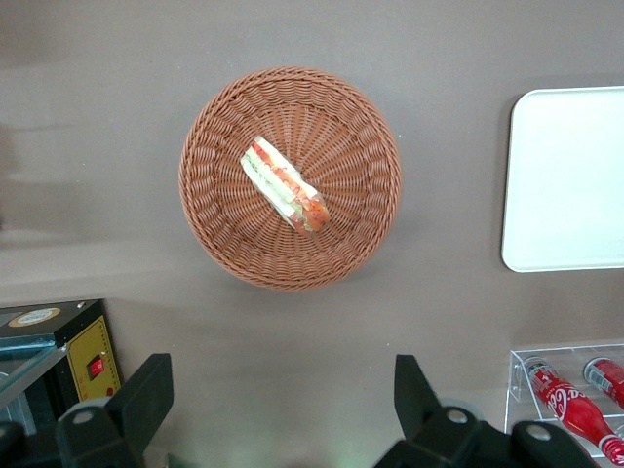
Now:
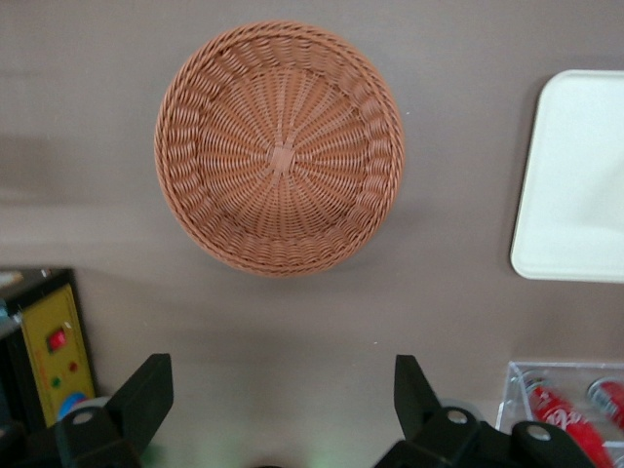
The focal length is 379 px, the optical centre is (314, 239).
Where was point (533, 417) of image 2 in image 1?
[537, 400]
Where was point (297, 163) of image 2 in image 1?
hidden
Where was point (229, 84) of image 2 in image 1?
[241, 122]
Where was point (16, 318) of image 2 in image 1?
[63, 348]
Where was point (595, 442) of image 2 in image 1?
[593, 414]
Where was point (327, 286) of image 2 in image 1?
[340, 295]
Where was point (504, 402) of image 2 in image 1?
[510, 388]
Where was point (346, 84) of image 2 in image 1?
[344, 115]
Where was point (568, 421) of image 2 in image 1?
[568, 398]
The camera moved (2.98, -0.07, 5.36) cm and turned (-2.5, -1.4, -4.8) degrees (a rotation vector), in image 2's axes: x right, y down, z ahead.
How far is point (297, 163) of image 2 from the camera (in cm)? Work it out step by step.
Same point in image 1: hidden, so can't triangulate
Estimated depth: about 48.7 cm
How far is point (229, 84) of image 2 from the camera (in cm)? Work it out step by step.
Same point in image 1: (241, 122)
Lens distortion: small
Corrected for the turn = (241, 122) rotated by (2.5, 1.4, 4.8) degrees = (260, 99)
Parallax in x = 260 - 229 = 31 px
Pixels from centre = 260 - 314 = -54 px
Depth = (focal length * move right - pixels from centre * move ahead) / parallax = (379 * 2.98 - (-54) * 5.36) / 31 = (1129.42 - (-289.44)) / 31 = 1418.86 / 31 = 45.8 cm
